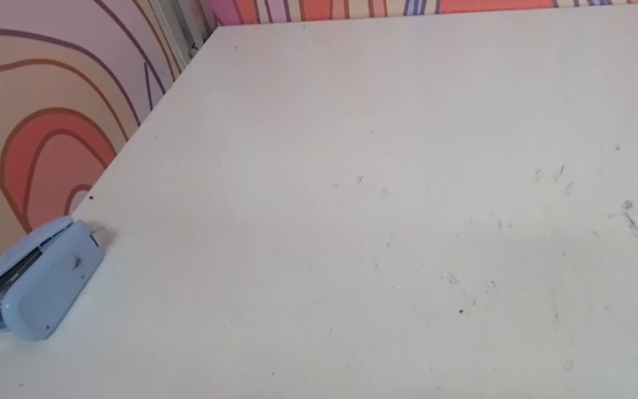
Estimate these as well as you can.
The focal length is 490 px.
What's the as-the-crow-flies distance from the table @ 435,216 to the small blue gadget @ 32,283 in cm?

About 18.8 centimetres.

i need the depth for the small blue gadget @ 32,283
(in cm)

Close to 23.4 centimetres.

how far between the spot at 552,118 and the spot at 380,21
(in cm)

Estimated: 18.0 centimetres.

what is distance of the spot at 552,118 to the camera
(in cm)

Approximately 27.6 centimetres.

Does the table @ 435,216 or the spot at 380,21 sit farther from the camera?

My answer is the spot at 380,21.

